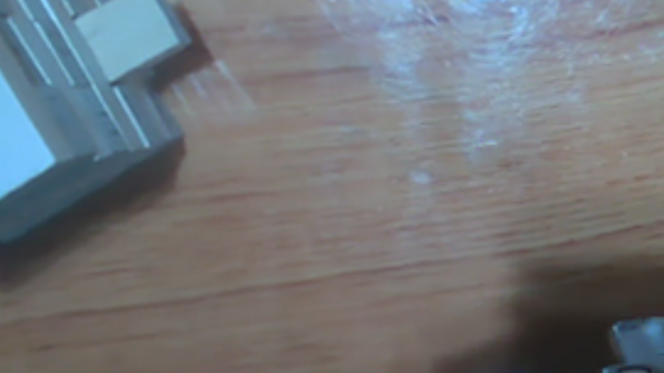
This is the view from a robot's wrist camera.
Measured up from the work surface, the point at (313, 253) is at 0.0 centimetres.
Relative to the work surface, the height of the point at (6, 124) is 11.7 centimetres.
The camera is 42.8 centimetres above the work surface.
